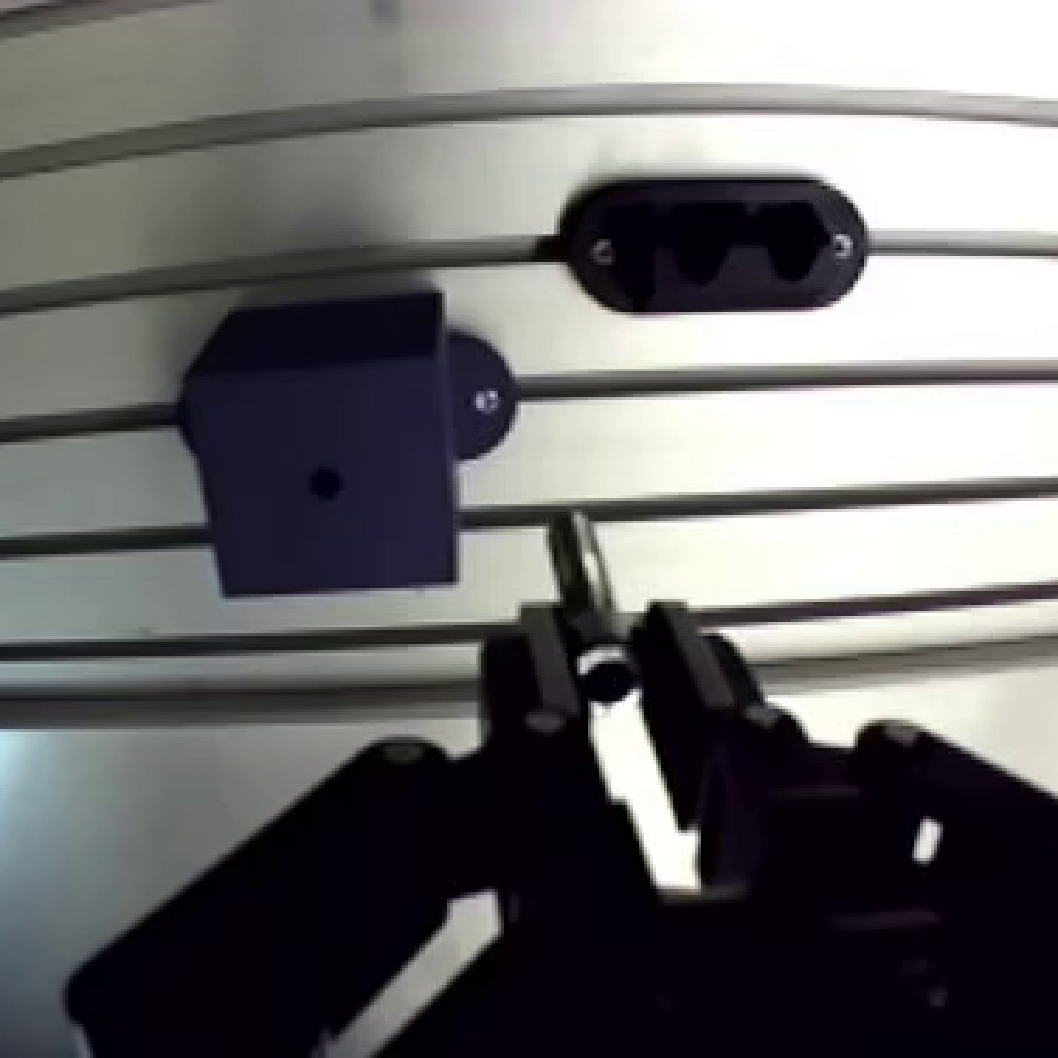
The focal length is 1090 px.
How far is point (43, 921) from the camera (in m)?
0.505
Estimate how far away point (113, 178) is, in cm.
34.4
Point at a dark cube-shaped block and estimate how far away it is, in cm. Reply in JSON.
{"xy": [319, 423], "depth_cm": 30.9}
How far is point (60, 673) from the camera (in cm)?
44.4
